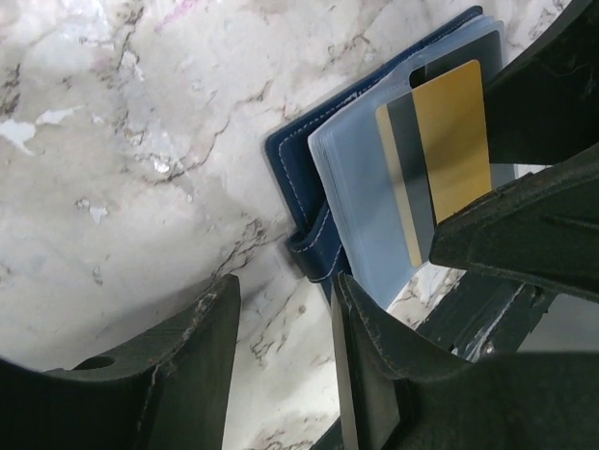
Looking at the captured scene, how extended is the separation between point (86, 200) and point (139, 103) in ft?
0.103

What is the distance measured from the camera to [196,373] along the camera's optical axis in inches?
3.44

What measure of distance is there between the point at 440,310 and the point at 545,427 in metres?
0.239

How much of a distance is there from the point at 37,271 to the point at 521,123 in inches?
7.73

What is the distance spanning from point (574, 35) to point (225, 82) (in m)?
0.141

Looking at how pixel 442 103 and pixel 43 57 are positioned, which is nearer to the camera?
pixel 43 57

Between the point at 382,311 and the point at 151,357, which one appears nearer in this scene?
the point at 151,357

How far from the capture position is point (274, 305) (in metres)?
0.167

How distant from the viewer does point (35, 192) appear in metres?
0.108

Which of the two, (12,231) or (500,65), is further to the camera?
(500,65)

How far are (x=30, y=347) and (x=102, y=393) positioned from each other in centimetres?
8.5

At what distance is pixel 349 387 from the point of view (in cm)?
10.2

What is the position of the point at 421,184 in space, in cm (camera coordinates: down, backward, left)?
(-1.8, -18.5, -5.4)

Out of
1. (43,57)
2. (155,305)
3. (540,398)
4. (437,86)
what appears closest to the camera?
(540,398)

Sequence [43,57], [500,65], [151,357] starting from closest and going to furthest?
[151,357] < [43,57] < [500,65]

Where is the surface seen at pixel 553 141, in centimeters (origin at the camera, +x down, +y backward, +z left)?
(-3.8, -18.9, -11.7)

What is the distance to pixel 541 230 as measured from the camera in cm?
12.3

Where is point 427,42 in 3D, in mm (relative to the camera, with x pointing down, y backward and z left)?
(-87, -199, -61)

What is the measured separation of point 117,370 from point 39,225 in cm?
6.3

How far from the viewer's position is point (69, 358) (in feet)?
0.396

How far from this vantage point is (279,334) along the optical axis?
0.563 feet

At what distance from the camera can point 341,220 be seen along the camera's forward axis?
0.166m

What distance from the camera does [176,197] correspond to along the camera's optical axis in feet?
0.437
